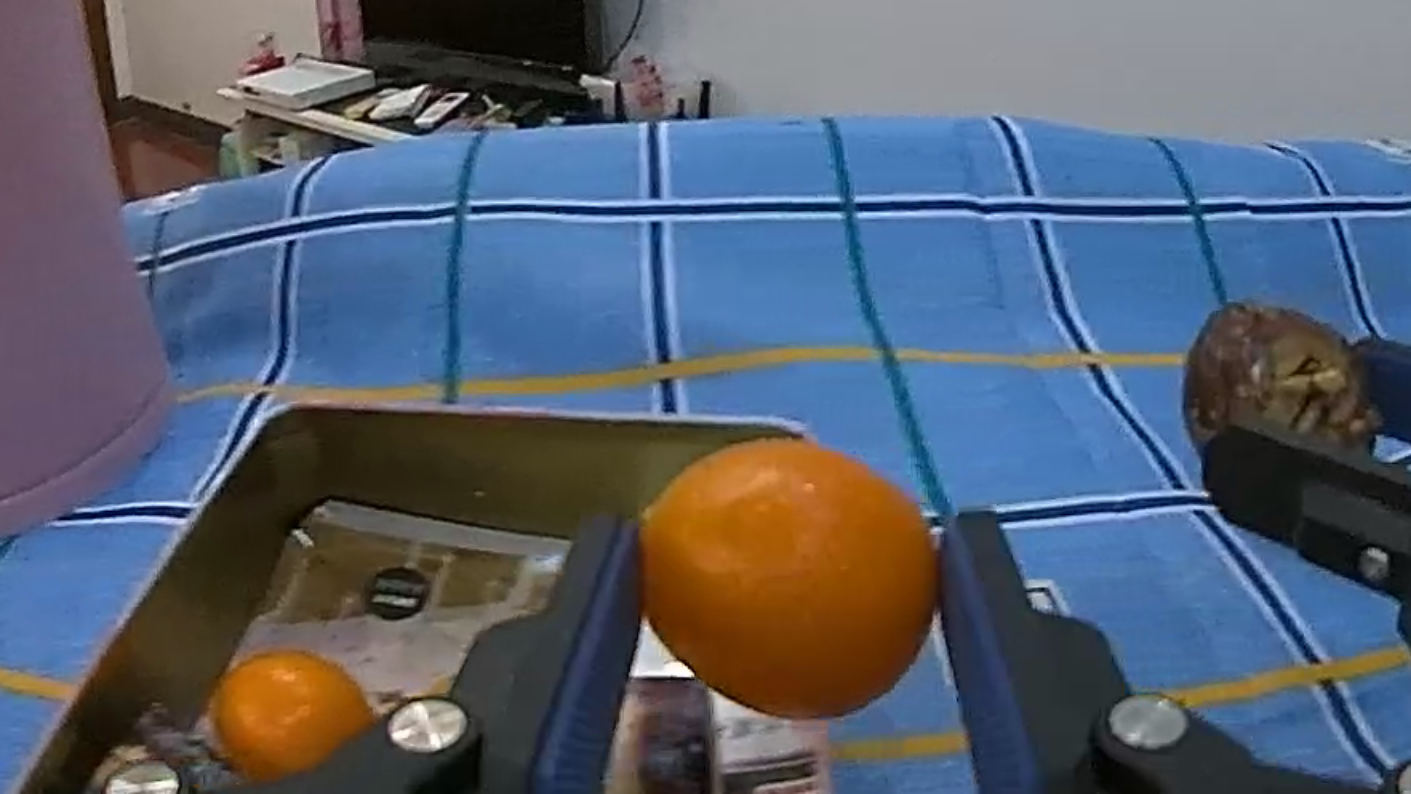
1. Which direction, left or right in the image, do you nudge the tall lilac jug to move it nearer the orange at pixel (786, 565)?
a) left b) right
b
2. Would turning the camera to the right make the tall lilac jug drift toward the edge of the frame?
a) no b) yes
b
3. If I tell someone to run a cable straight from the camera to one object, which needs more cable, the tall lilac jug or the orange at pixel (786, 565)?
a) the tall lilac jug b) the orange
a
